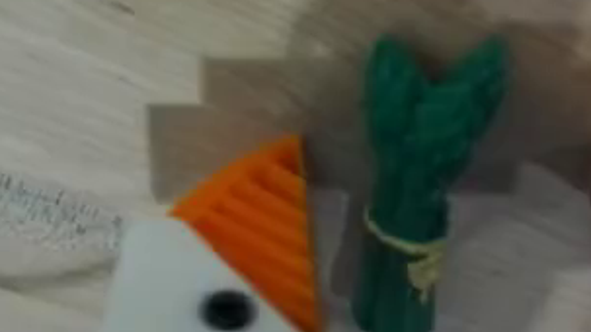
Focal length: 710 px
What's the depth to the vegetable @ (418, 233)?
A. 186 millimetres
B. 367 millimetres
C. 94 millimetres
A
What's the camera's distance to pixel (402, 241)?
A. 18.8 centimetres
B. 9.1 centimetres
A
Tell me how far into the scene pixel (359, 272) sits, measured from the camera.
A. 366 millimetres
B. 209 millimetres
B
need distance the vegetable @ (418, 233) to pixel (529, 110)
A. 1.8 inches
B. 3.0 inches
A
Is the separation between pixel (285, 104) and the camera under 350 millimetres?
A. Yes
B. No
A
